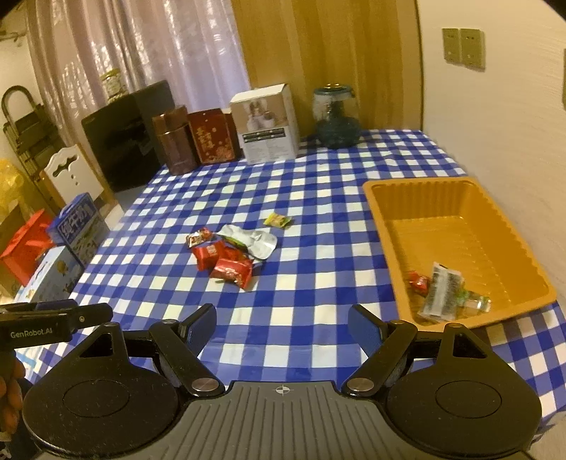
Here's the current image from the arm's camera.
Q: How far is point 359,293 to point 181,160? Use centimetres. Tell me briefly.
A: Somewhere around 62.2 cm.
Q: whether point 172,219 is farther from the viewer than point 359,293
A: Yes.
Q: Quick one: depth of point 294,102? Use centimetres. Answer in a sentence.
A: I'd say 68.4 cm.
Q: How far off is point 268,148 from whoever took this picture? Use centimetres. Tell me briefly.
A: 64.9 cm or so.
Q: Let me check the distance from point 501,273 to point 142,176. Use centimetres. Tell me briefly.
A: Just about 119.3 cm.
Q: I need to know which is nearer the camera, point 142,176 or point 501,273. Answer in a sentence.
A: Point 501,273 is in front.
Q: What's the depth of point 181,160 in this frame? Use centimetres. Tell me briefly.
A: Estimated at 71.0 cm.
